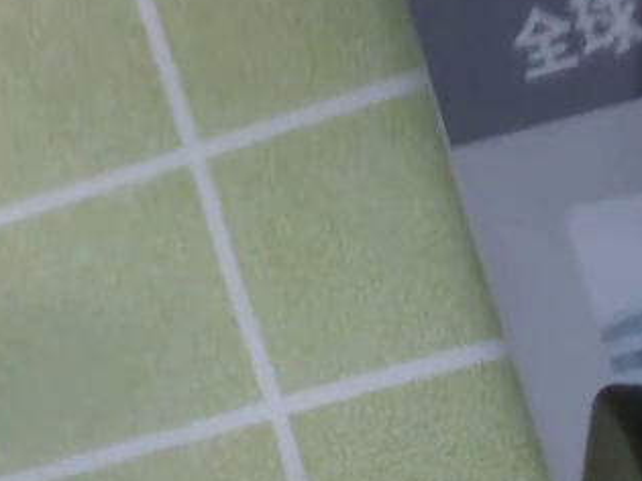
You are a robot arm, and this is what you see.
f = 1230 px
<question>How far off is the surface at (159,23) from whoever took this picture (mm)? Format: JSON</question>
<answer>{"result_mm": 199}</answer>
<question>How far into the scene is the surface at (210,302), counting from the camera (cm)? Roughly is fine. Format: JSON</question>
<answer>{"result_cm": 20}</answer>
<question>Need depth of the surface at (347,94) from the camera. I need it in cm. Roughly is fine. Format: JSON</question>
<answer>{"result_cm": 19}</answer>
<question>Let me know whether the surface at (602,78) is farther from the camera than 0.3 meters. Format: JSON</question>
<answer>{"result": false}</answer>
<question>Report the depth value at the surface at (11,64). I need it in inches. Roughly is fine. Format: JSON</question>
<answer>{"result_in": 8}</answer>
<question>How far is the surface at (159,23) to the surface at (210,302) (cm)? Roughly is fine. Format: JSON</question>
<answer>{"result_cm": 5}</answer>
